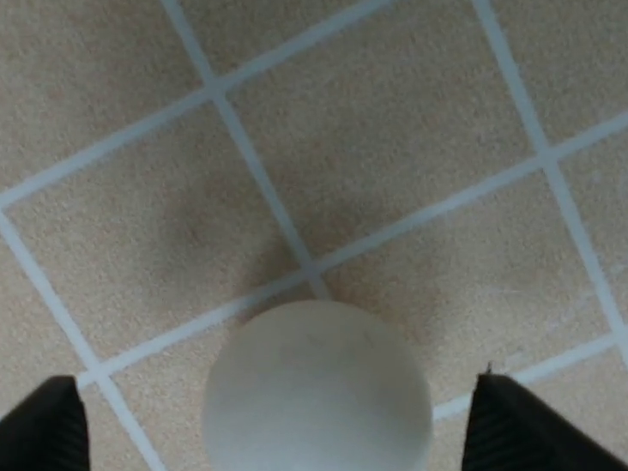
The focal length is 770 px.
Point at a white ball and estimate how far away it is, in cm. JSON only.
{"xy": [316, 391], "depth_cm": 11.8}
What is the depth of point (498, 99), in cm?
13.9
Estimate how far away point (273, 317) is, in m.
0.13
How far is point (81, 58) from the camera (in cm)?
13.8
